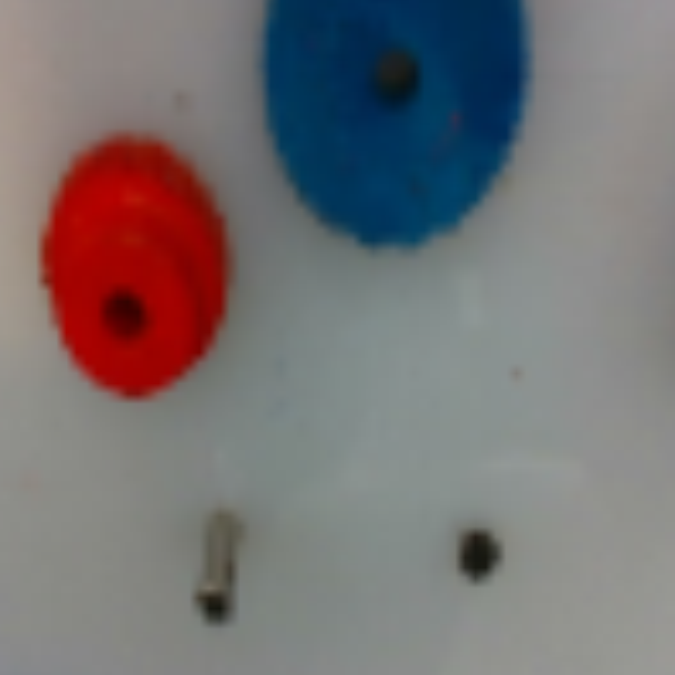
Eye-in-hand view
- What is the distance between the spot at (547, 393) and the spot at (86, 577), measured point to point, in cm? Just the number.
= 24.0
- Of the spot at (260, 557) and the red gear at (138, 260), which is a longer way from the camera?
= spot at (260, 557)
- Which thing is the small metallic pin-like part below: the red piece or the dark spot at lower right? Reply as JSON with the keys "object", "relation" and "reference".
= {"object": "small metallic pin-like part", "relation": "below", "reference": "red piece"}
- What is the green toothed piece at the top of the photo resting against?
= The toothed piece at the top is blue, not green.
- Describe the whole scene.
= A blurry view looks down on a pale, greyish-white surface. A large blue rounded piece with a finely toothed edge is cut off by the top of the frame, and a smaller red piece with a dark hole sits at the left. Lower down are a small metallic pin-like part and a small dark spot that looks like a hole or peg.
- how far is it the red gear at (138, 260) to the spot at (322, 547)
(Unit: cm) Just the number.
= 16.1
